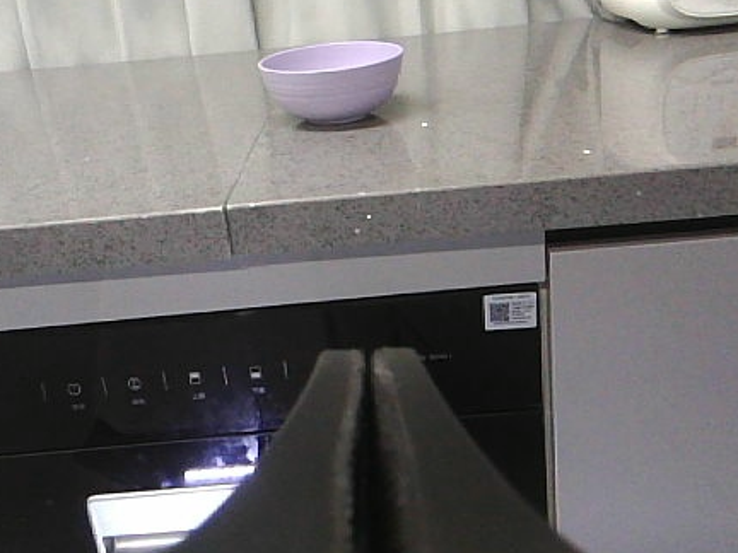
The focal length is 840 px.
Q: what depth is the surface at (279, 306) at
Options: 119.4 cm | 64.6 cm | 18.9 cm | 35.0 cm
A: 64.6 cm
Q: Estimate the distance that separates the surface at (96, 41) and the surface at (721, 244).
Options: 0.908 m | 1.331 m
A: 0.908 m
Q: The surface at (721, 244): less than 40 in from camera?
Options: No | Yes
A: Yes
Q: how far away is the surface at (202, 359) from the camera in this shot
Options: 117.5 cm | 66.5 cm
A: 66.5 cm
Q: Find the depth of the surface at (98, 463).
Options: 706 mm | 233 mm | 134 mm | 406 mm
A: 706 mm
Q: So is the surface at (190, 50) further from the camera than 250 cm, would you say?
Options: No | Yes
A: No
